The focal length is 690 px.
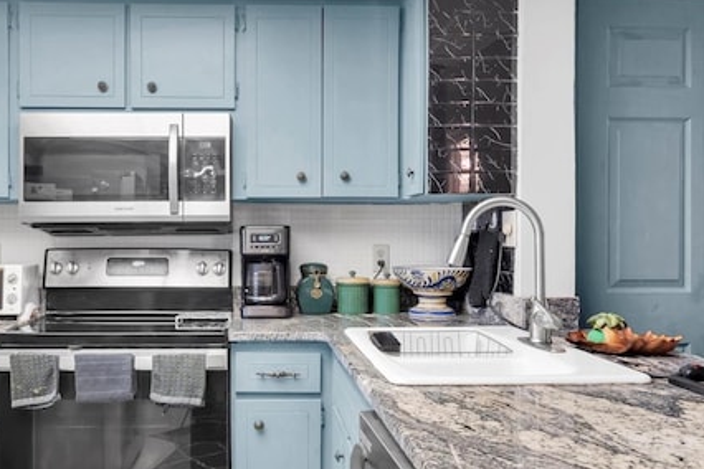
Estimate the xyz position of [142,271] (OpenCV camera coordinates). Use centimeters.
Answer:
(-87, 15, 281)

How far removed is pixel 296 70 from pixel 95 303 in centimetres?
125

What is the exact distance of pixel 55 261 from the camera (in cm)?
275

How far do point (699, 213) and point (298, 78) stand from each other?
63.2 inches

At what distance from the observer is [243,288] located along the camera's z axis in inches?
106

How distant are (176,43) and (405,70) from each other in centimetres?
91

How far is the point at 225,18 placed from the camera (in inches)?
108

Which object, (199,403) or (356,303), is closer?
(199,403)

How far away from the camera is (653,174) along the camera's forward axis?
2697 millimetres

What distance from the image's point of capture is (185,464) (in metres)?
2.30

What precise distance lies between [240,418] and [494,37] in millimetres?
1630

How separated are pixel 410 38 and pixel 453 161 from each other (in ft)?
1.71

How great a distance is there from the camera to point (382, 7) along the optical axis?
2824 mm

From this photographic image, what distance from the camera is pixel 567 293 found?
2.49 m

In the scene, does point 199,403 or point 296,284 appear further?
point 296,284

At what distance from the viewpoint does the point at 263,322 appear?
2558 millimetres

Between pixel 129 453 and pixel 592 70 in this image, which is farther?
pixel 592 70

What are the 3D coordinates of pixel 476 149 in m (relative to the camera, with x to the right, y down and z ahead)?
(0.45, -0.30, 2.56)

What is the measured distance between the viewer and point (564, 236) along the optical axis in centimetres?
249

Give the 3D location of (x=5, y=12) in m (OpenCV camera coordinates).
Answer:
(-1.35, -0.86, 2.63)

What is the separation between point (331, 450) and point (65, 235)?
4.85 feet
